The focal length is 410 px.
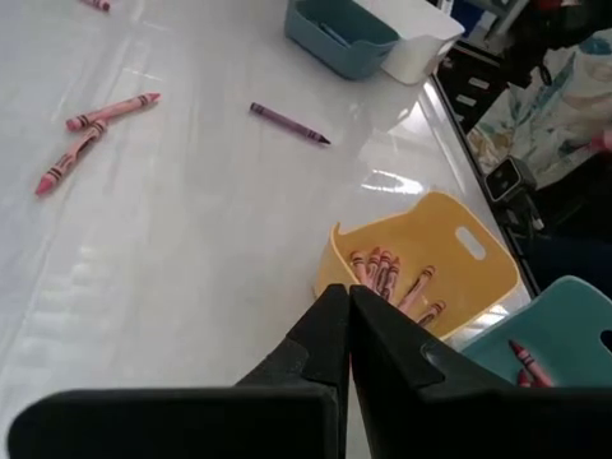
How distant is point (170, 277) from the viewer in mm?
271

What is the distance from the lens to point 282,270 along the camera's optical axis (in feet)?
1.044

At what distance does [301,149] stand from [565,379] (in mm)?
322

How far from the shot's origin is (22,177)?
10.68 inches

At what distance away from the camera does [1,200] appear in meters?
0.254

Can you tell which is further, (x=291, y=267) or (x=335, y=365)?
(x=291, y=267)

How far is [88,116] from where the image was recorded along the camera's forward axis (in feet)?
1.072

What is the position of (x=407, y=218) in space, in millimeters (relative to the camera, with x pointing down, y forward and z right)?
(-9, 361, 89)

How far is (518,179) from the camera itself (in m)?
0.452

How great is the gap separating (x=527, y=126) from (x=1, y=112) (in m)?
1.733

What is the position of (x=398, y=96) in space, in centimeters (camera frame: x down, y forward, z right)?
(-20.0, 61.9, 13.9)

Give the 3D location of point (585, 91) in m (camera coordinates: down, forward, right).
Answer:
(-0.439, 1.291, 0.888)

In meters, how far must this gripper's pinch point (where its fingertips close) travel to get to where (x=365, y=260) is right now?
0.233

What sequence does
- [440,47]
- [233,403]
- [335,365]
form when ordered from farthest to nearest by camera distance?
[440,47]
[335,365]
[233,403]

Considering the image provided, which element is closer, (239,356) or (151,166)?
(239,356)

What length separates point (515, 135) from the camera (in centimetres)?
168.6

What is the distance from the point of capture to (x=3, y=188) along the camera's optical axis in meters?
0.260

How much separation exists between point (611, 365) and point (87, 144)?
0.434 metres

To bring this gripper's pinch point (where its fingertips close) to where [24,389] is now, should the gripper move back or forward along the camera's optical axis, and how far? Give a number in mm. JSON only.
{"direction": "forward", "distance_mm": 84}

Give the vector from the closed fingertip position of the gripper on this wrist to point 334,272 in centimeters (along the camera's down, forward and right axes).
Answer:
(0.9, 16.4, 0.8)

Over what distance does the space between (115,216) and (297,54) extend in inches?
16.58

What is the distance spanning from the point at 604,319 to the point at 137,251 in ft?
1.141

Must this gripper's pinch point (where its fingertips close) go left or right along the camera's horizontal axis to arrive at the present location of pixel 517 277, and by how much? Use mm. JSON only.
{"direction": "right", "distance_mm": 150}

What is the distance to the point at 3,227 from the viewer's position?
0.796 feet

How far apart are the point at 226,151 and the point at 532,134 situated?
5.123 ft

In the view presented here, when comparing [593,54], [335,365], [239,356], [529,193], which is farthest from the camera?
[593,54]
